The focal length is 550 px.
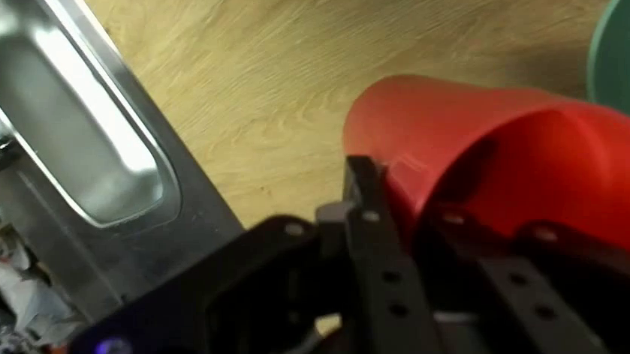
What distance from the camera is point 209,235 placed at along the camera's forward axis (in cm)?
72.5

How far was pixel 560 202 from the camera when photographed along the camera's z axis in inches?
7.28

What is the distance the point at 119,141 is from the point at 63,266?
57.2 centimetres

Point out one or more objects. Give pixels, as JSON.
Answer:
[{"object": "cup", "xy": [415, 115]}]

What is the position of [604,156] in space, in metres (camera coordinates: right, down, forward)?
(0.084, -0.006, 0.169)

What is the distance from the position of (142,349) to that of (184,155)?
579 mm

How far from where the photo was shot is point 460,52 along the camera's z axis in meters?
0.378

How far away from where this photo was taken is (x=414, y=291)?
0.319 feet

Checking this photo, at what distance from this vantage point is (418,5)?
1.222 ft

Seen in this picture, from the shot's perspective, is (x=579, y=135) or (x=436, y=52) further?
(x=436, y=52)

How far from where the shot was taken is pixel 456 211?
136 millimetres

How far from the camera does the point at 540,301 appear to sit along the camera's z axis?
0.316 feet

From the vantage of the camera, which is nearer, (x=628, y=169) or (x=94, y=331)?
(x=94, y=331)

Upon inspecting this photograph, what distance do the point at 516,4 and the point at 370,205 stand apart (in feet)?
0.842

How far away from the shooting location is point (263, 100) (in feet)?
1.675

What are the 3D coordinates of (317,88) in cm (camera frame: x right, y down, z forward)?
(0.1, -7.5, 46.6)

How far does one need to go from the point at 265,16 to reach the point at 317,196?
0.626ft

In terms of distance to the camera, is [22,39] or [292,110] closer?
[292,110]
